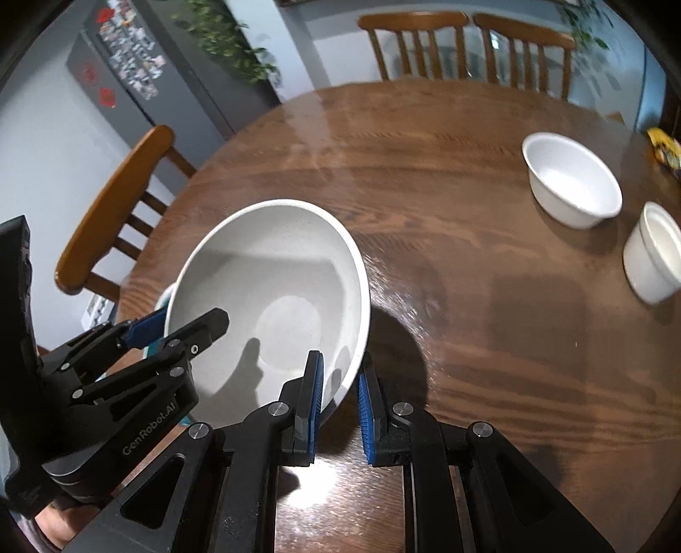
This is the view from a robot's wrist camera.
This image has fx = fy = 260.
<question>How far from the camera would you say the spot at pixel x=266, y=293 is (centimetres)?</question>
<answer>18.6 cm, roughly.</answer>
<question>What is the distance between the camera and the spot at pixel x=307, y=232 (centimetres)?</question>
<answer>Roughly 15.2 cm from the viewpoint.</answer>
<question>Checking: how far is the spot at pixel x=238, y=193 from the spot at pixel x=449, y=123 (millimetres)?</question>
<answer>Just about 322 mm.</answer>
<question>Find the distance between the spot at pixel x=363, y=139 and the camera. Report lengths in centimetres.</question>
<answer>32.0 cm from the camera.</answer>
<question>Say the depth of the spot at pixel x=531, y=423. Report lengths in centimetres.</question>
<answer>12.9 cm from the camera.</answer>
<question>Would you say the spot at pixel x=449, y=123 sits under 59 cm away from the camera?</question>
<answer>Yes.</answer>
